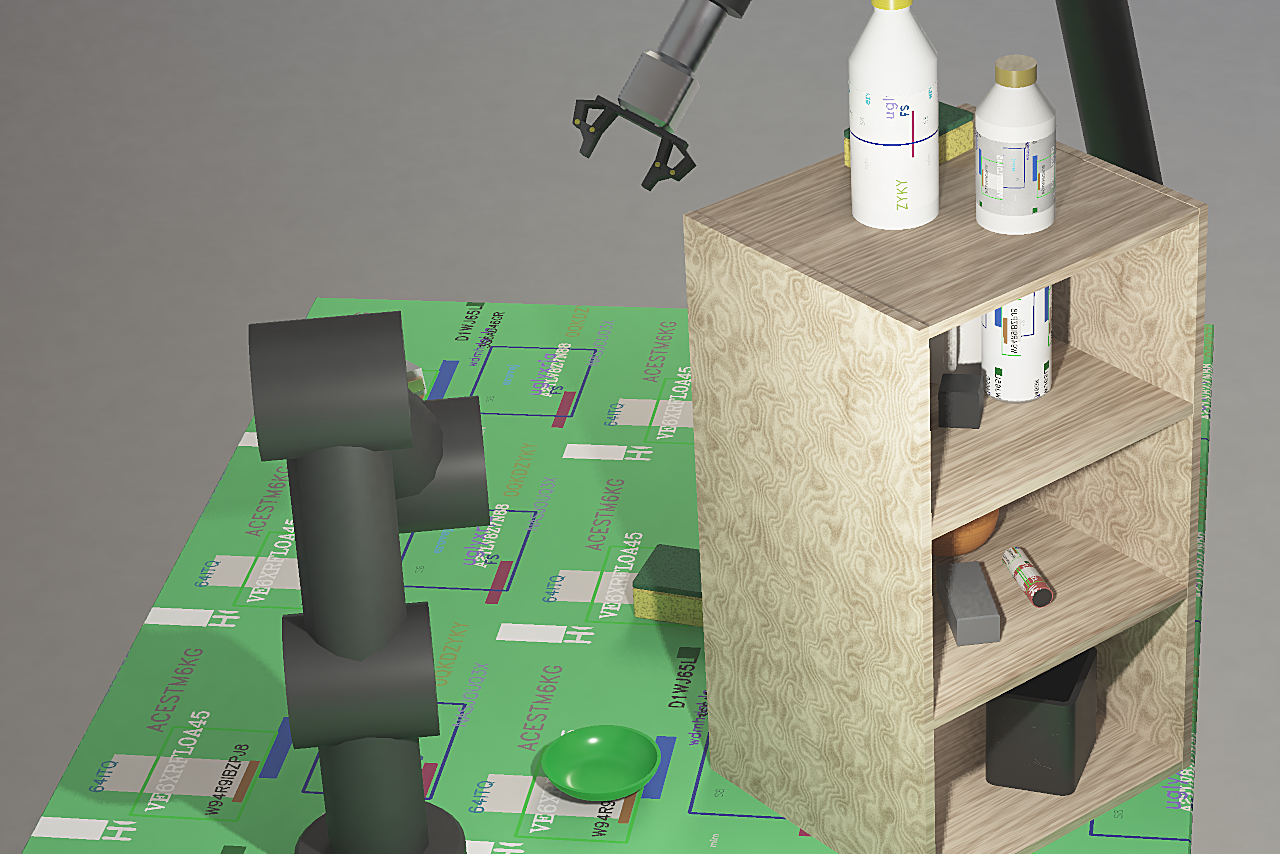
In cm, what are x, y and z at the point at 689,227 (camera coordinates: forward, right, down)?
(259.6, 3.7, -14.9)

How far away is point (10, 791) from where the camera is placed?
14.416 ft

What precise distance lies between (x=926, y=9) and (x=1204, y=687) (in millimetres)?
2305

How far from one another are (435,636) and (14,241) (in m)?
2.934

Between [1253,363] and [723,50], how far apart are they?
1498 millimetres

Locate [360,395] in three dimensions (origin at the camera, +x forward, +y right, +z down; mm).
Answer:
(2497, -201, -23)

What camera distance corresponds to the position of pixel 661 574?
3040mm

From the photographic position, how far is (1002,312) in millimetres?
2617

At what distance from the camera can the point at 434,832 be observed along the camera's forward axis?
2.724 m

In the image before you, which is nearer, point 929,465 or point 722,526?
point 929,465

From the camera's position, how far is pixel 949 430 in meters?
2.625

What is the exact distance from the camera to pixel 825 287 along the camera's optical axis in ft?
8.154

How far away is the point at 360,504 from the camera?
2.545 meters

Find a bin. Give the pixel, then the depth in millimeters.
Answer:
(1044, 729), 2742 millimeters

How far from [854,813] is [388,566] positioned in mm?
419

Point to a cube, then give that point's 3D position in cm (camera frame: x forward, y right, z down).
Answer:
[960,401], at (261.5, 24.1, -1.9)

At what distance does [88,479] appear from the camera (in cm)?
508.3

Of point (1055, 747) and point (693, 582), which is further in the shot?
point (693, 582)

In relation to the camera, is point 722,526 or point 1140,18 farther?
point 1140,18
